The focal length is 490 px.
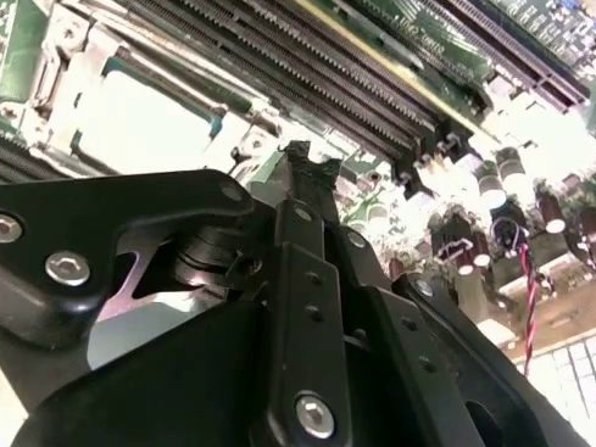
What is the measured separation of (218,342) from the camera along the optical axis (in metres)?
0.076

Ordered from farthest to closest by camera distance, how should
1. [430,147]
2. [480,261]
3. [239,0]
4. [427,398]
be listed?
[480,261] > [430,147] > [239,0] > [427,398]

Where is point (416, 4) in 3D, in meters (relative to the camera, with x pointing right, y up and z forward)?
(0.032, 0.060, 0.134)

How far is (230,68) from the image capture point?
151 mm

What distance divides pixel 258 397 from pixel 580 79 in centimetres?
13.6

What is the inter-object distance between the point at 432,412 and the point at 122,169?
14.6cm

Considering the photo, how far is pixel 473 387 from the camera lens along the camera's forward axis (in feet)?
0.328

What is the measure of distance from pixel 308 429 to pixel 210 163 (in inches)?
5.02

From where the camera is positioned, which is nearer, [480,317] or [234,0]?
[234,0]

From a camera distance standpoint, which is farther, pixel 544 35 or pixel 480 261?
pixel 480 261

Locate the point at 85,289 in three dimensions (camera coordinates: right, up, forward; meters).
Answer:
(-0.031, -0.010, 0.069)

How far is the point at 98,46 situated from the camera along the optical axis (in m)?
0.145

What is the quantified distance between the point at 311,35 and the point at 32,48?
0.095 m

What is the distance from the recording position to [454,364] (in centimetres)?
10.4

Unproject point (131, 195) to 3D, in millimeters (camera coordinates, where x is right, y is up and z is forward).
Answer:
(-33, 6, 93)

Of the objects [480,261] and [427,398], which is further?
[480,261]

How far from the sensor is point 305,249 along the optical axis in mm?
101

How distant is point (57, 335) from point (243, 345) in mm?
28

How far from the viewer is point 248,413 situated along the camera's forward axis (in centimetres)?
6.7

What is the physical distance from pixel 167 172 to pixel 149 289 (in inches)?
1.03

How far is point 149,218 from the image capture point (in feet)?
0.298

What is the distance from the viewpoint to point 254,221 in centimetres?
11.5

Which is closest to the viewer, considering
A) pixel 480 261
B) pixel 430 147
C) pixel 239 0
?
pixel 239 0
